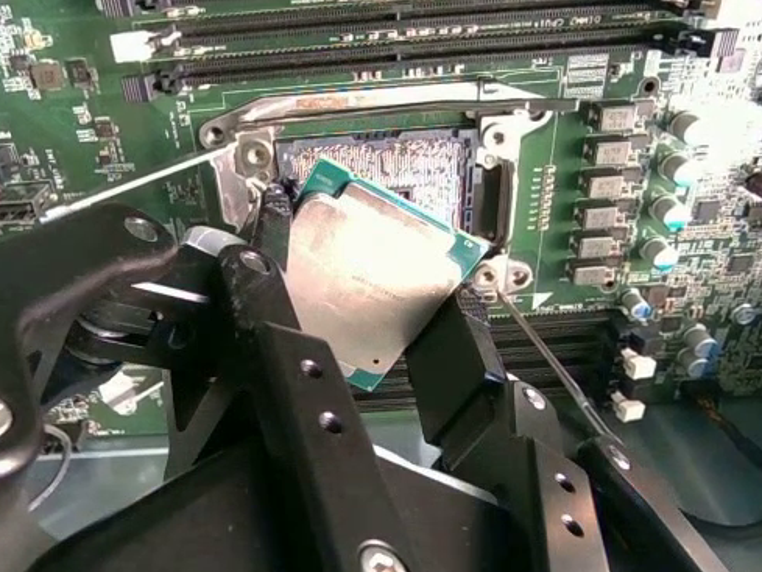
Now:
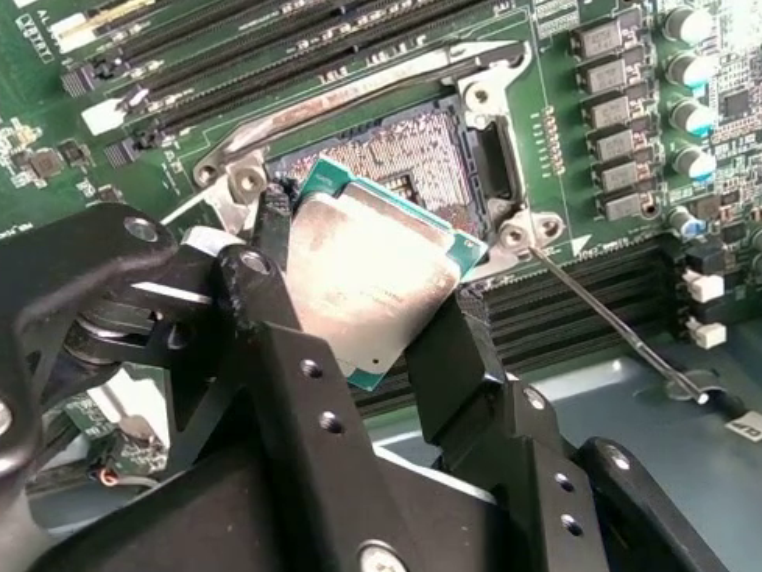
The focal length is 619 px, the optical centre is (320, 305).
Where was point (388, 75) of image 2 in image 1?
[420, 93]
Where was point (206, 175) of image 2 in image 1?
[212, 136]
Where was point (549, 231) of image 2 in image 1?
[517, 280]
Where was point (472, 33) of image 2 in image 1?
[506, 77]
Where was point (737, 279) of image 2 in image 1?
[662, 366]
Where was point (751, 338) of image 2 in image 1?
[661, 422]
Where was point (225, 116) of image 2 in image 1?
[249, 83]
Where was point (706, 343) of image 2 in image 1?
[625, 416]
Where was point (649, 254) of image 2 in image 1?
[596, 324]
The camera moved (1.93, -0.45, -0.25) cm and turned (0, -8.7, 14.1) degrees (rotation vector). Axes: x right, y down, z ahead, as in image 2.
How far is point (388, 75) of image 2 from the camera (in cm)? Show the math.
In image 1: (420, 93)
Lens distortion: small
Without the rotation = (420, 93) rotated by (0, 8.7, -14.1) degrees = (461, 56)
Disparity in x = 461 − 388 = 73 px
Pixels from centre = 461 − 320 = 141 px
Depth = (focal length × move right − pixels from centre × move ahead) ÷ disparity = (619 × 1.93 − 141 × (-0.25)) ÷ 73 = (1194.67 − (-35.25)) ÷ 73 = 1229.92 ÷ 73 = 16.8 cm
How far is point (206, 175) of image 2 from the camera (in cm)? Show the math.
In image 1: (212, 136)
Lens distortion: small
Without the rotation = (212, 136) rotated by (0, 8.7, -14.1) degrees = (269, 159)
Disparity in x = 269 − 206 = 63 px
Pixels from centre = 269 − 320 = -51 px
Depth = (focal length × move right − pixels from centre × move ahead) ÷ disparity = (619 × 1.93 − (-51) × (-0.25)) ÷ 63 = (1194.67 − 12.75) ÷ 63 = 1181.92 ÷ 63 = 18.8 cm
